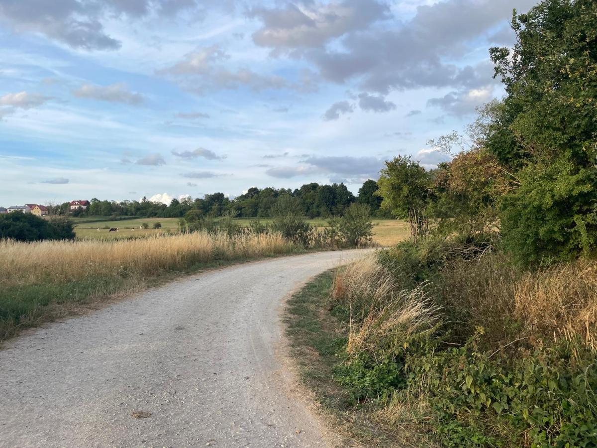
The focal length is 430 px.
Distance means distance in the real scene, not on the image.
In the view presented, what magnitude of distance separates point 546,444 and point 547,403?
22.8 inches

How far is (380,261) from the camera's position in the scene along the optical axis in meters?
13.3

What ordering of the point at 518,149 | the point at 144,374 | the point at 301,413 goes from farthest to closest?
the point at 518,149, the point at 144,374, the point at 301,413

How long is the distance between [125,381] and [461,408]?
3860 millimetres

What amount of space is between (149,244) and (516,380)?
12851 millimetres

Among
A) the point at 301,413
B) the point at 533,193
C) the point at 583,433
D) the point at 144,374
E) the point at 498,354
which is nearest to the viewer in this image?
the point at 583,433

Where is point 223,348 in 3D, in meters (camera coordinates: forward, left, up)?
(6.57, 1.16, -1.90)

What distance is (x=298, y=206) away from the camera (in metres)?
29.8

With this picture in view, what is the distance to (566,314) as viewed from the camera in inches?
304

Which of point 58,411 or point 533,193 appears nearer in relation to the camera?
point 58,411

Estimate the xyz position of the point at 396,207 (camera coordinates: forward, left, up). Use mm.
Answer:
(21141, -4824, 798)

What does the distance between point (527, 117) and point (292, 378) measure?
9354mm

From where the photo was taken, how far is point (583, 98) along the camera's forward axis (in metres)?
9.27

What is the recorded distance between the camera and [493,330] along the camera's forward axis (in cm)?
761

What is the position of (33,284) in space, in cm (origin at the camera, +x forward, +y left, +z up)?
(1031, 638, -146)

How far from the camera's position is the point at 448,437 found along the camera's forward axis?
4.17 meters

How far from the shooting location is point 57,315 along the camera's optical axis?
7988mm

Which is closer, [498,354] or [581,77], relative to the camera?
[498,354]

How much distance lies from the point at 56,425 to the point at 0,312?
4340mm

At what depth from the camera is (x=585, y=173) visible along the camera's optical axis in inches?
351

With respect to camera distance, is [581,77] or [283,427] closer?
[283,427]

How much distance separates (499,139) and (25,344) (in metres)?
13.2

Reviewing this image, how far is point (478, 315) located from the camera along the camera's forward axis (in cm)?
855
